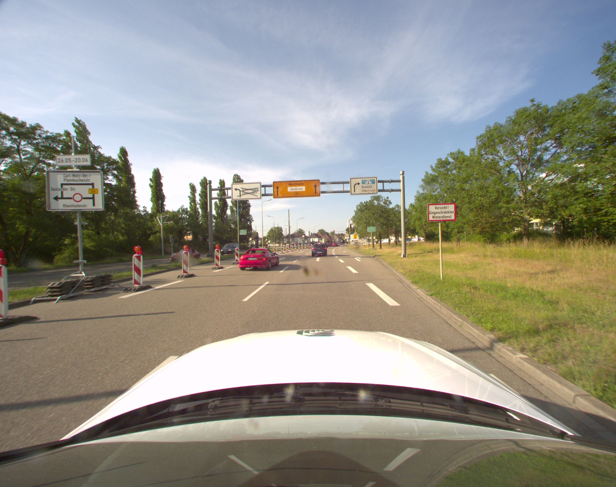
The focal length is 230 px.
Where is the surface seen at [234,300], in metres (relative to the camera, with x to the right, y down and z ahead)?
(-2.10, 1.54, 6.22)

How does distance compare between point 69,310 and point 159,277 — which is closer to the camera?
point 69,310

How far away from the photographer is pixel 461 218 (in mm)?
20217

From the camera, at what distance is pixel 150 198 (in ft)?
221

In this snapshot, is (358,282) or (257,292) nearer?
(257,292)

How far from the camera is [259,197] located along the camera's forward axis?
20566 millimetres

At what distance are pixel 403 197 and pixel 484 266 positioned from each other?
32.8 ft

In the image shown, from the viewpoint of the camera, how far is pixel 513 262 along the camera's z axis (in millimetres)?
10993

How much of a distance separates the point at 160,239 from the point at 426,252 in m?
49.9

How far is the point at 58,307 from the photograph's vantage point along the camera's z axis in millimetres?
5817

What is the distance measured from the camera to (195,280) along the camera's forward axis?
9.67m

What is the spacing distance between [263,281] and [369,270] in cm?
597

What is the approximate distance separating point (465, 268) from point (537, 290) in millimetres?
4728

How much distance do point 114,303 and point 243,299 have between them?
3399mm

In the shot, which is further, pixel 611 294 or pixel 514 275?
pixel 514 275

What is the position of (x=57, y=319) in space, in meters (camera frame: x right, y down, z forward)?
(-5.34, 1.59, 4.83)

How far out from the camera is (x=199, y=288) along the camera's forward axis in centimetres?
791

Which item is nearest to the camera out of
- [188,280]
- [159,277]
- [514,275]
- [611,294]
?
[611,294]

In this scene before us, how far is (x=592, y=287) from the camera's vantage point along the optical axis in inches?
259

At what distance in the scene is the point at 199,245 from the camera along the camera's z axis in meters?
54.0

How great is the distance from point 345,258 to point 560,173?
1456cm

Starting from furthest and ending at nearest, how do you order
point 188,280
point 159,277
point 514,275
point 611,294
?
point 159,277, point 188,280, point 514,275, point 611,294

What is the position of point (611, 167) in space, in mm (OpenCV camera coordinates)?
(11901, -2918, 9166)
